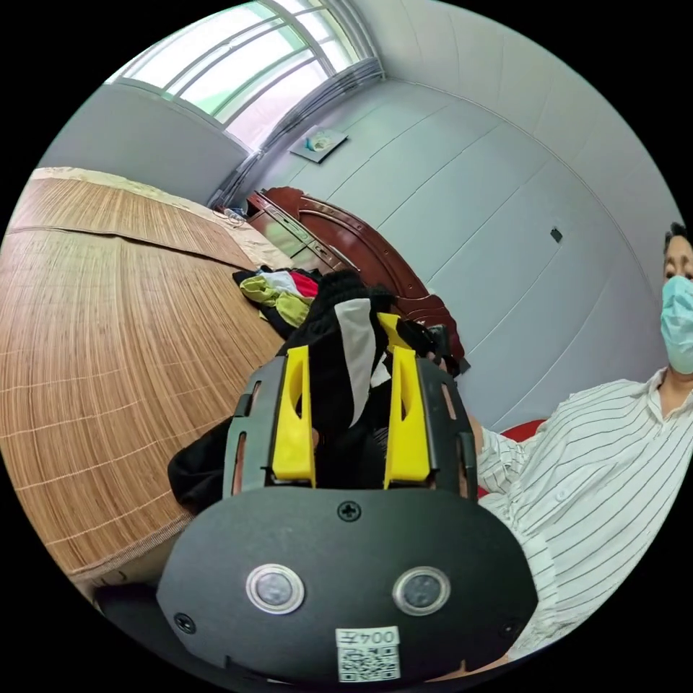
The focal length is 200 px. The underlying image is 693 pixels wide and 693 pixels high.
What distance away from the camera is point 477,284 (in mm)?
1367

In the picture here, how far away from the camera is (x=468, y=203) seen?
4.131ft

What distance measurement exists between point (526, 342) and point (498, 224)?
1.008m

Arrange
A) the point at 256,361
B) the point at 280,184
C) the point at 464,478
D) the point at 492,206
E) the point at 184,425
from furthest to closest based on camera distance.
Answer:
1. the point at 280,184
2. the point at 492,206
3. the point at 256,361
4. the point at 184,425
5. the point at 464,478

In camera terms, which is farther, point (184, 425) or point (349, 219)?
point (349, 219)

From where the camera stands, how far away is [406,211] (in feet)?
4.676

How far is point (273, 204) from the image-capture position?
1.586 metres

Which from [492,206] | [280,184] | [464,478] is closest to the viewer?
[464,478]

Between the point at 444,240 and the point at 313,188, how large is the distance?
1.377 metres

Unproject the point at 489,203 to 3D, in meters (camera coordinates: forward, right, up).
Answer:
(1.196, 1.198, 1.266)

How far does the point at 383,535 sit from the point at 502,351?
1844mm

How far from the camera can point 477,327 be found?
1426 mm

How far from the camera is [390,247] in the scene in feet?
4.804

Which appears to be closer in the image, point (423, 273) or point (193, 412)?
point (193, 412)

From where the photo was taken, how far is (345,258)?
143.1cm

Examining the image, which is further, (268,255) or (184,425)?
(268,255)

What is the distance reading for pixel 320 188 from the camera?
162.5 centimetres

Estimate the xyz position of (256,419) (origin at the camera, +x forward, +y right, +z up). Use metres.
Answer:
(0.077, -0.038, -0.027)

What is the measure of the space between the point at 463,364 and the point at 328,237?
1545mm

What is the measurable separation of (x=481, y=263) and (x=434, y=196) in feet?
2.252

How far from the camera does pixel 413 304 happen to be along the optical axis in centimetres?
144.0

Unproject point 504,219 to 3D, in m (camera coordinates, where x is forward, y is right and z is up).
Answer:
(1.183, 1.316, 1.128)

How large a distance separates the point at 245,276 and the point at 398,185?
158.8 centimetres
